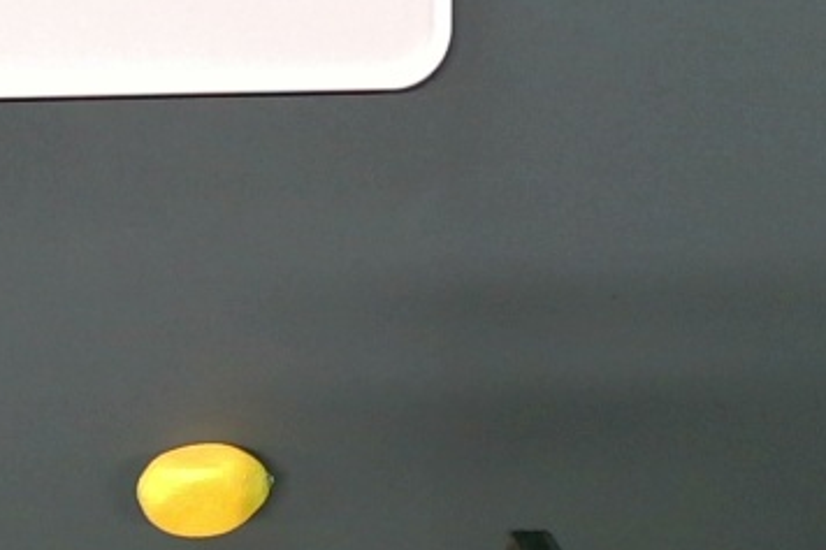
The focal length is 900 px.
Robot gripper fingers open to 3 cm: is the yellow lemon-like fruit at (200, 490) narrow enough to fit between them?
(A) Yes
(B) No

(B)

Should the yellow lemon-like fruit at (200, 490) be moved right or left so that it lands in the horizontal middle of the photo?
(A) left
(B) right

(B)

